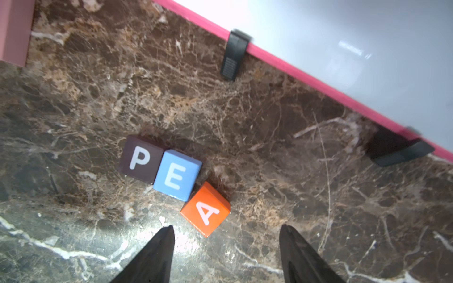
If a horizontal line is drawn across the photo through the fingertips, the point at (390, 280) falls below it.
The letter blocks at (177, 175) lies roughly 2 in from the fingertips.
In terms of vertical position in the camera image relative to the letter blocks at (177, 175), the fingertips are further down.
